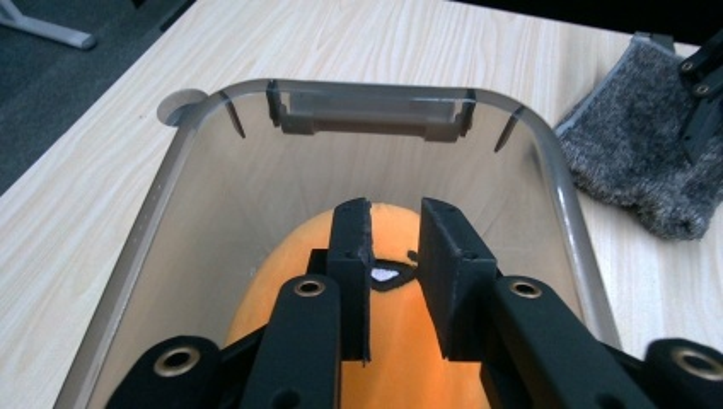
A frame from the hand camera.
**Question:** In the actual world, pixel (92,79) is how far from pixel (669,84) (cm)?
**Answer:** 166.0 cm

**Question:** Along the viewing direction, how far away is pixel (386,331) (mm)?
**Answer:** 117 mm

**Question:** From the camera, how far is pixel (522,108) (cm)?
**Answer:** 16.5 cm

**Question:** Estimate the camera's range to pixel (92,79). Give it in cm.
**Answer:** 134.7 cm

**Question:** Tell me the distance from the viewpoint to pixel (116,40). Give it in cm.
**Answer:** 146.8 cm

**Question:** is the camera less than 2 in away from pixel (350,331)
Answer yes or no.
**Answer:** no

